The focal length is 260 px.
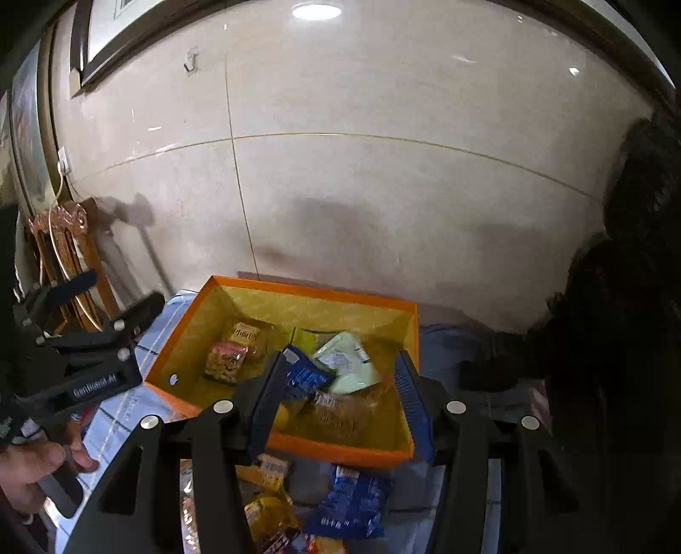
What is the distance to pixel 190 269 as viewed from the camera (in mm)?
496

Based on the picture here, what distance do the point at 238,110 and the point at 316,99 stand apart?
0.344ft

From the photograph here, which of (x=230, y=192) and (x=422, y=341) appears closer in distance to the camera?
(x=230, y=192)

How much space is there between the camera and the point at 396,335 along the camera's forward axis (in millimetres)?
421

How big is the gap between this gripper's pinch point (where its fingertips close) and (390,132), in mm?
250

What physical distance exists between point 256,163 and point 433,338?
39.2 centimetres

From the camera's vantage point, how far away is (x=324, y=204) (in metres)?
0.34

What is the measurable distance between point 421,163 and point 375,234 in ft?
0.38

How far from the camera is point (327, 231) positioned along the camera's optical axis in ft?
1.19

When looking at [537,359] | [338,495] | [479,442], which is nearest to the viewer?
[479,442]

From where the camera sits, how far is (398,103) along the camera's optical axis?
227 millimetres

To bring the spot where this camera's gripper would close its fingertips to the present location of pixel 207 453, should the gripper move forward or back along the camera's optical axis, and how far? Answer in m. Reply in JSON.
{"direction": "back", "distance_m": 0.077}

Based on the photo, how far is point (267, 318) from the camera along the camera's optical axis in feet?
1.48

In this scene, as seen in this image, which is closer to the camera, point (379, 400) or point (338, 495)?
point (338, 495)

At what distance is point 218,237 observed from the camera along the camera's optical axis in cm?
41.6

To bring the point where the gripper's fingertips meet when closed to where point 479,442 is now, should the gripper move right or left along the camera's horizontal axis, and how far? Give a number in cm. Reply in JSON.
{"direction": "right", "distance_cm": 3.7}

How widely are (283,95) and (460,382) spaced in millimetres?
485

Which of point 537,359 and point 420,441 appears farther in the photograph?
point 537,359

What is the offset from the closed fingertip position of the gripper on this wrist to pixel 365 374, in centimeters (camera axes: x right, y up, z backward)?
(3.2, -8.2, -22.5)

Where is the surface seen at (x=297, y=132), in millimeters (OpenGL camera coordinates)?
(-54, 189, -273)

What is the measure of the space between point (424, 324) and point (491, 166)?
0.28 m

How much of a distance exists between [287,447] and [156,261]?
1.683 feet

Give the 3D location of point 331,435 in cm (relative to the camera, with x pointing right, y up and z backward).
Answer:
(-1.4, -20.3, -33.0)

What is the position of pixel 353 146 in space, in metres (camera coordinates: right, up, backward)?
(0.014, 0.166, -0.273)

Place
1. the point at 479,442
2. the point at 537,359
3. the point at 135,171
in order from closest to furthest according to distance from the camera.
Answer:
1. the point at 479,442
2. the point at 537,359
3. the point at 135,171

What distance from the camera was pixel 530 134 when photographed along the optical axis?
0.656 ft

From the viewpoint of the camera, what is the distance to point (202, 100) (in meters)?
0.25
